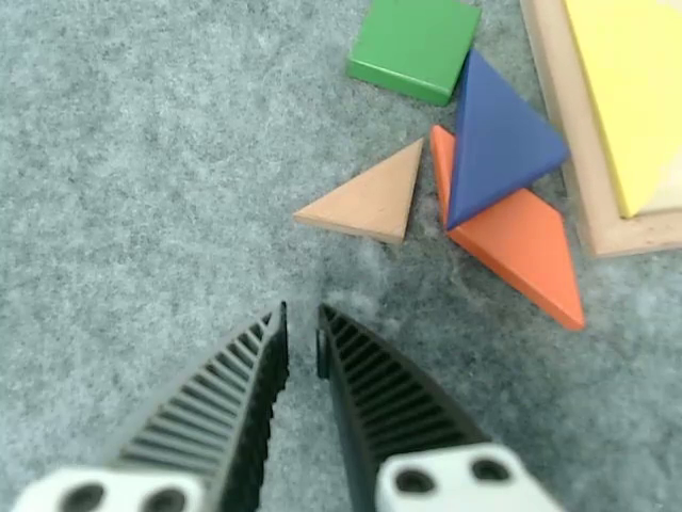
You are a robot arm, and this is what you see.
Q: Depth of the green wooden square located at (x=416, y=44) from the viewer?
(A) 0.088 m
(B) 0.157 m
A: (B)
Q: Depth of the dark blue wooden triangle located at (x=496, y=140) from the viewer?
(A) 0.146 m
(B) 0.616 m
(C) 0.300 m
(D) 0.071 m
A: (A)
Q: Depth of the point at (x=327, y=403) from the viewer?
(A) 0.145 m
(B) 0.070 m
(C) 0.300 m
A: (A)
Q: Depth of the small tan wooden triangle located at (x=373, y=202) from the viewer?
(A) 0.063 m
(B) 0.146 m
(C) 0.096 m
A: (B)
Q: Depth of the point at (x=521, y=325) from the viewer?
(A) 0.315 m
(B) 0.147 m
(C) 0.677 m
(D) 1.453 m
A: (B)
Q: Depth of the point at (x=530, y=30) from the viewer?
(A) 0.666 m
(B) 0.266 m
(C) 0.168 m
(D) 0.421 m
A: (C)
